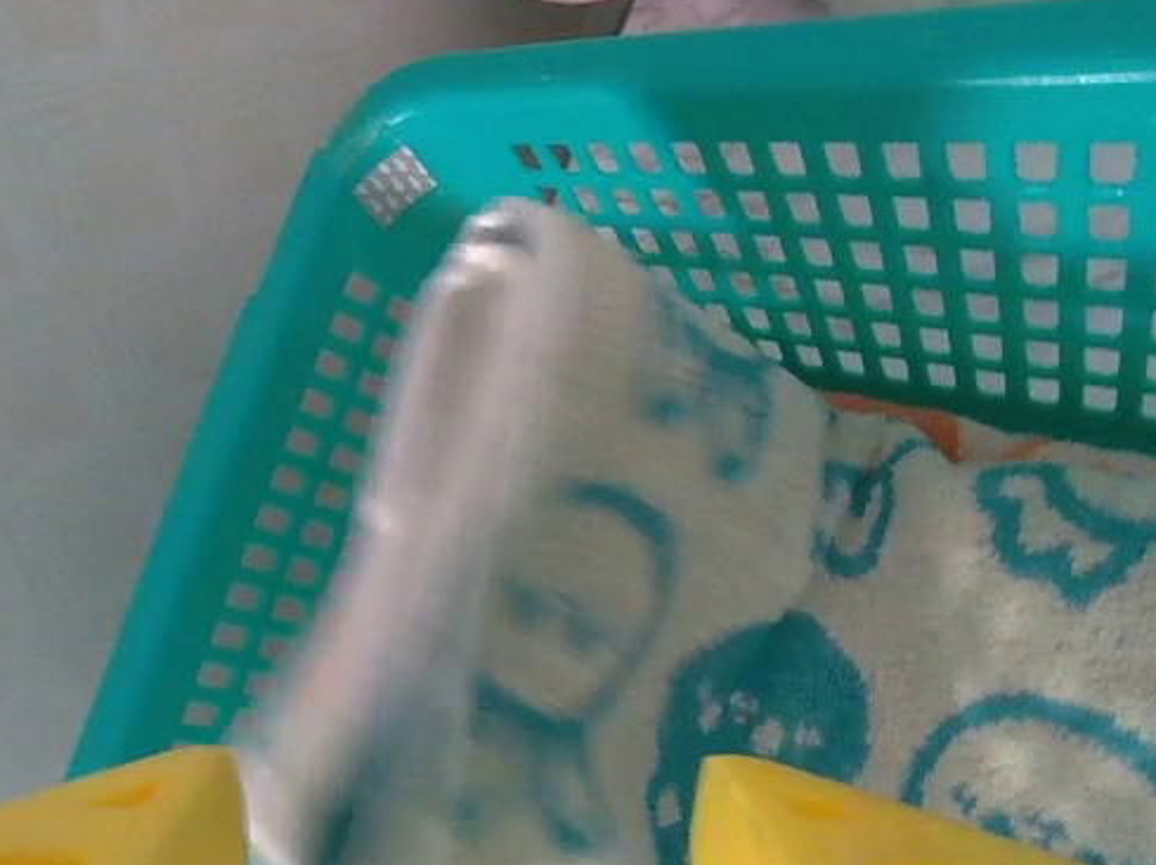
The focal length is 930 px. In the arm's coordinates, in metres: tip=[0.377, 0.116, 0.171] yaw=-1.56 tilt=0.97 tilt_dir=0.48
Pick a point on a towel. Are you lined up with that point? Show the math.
Towel: pixel (916, 653)
Where the gripper would land if lowered straight down: (793, 811)
Offset right in the image ≈ 0.027 m
Offset up in the image ≈ 0.030 m
Image right, in the arm's axes = (cos(yaw), sin(yaw)) = (cos(-1.56), sin(-1.56)) = (0.011, -1.000)
Image up, in the arm's axes = (-sin(yaw), cos(yaw)) = (1.000, 0.011)
Move = offset right · image right + offset up · image up = 0.027 · (0.011, -1.000) + 0.030 · (1.000, 0.011) = (0.030, -0.027) m
Target = tip + move = (0.377, 0.116) + (0.030, -0.027) = (0.407, 0.089) m
Length of the move = √(0.030² + (-0.027)²) = 0.040 m
Lined up (within 0.02 m)? 0.040 ≥ 0.02, so no
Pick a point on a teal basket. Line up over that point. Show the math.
Teal basket: pixel (951, 211)
Where the gripper would land if lowered straight down: (793, 811)
Offset right in the image ≈ 0.048 m
Offset up in the image ≈ 0.100 m
Image right, in the arm's axes = (cos(yaw), sin(yaw)) = (cos(-1.56), sin(-1.56)) = (0.011, -1.000)
Image up, in the arm's axes = (-sin(yaw), cos(yaw)) = (1.000, 0.011)
Move = offset right · image right + offset up · image up = 0.048 · (0.011, -1.000) + 0.100 · (1.000, 0.011) = (0.101, -0.047) m
Target = tip + move = (0.377, 0.116) + (0.101, -0.047) = (0.478, 0.069) m
Length of the move = √(0.101² + (-0.047)²) = 0.111 m
Lined up before moving (within 0.02 m)? 0.111 ≥ 0.02, so no
